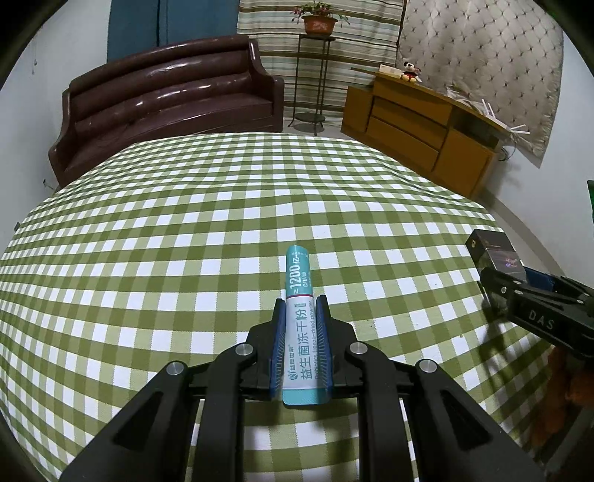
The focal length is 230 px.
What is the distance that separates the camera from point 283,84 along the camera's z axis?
1.374 m

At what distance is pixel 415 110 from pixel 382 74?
375 millimetres

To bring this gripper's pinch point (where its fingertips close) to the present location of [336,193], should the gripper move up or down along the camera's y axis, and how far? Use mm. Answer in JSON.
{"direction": "up", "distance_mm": 89}

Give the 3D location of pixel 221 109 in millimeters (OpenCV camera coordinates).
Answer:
(-543, -971, 1298)

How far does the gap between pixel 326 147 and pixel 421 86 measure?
1319 mm

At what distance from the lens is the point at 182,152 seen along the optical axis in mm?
306

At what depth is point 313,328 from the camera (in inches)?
4.02

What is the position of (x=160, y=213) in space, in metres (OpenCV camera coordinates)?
(-0.132, -0.033, 0.186)

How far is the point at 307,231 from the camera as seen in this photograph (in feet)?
0.598

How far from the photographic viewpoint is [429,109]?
108.7cm

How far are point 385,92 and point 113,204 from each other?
176.9 centimetres

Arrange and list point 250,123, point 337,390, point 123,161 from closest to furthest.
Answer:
point 337,390 < point 123,161 < point 250,123

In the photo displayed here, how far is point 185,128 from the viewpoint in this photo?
1.211 m

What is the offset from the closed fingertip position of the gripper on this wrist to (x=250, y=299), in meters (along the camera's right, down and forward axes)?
(-0.031, -0.002, 0.009)

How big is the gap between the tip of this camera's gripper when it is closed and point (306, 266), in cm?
2.6

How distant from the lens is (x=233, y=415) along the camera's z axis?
4.6 cm

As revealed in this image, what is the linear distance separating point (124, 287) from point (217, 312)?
8.1 cm

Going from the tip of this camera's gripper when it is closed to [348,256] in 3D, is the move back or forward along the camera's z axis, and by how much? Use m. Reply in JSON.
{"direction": "forward", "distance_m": 0.037}

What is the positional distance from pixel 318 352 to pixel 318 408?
40 mm

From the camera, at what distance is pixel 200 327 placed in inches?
4.82

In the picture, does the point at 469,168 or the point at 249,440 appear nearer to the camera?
the point at 249,440

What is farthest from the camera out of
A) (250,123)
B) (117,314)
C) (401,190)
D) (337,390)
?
(250,123)

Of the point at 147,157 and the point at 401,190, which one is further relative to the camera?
the point at 147,157

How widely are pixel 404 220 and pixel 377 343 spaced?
0.401ft

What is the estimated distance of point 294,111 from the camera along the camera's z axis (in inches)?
71.65

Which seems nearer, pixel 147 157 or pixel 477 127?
pixel 147 157

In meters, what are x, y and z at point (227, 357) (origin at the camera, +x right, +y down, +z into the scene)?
(-0.025, 0.038, 0.070)
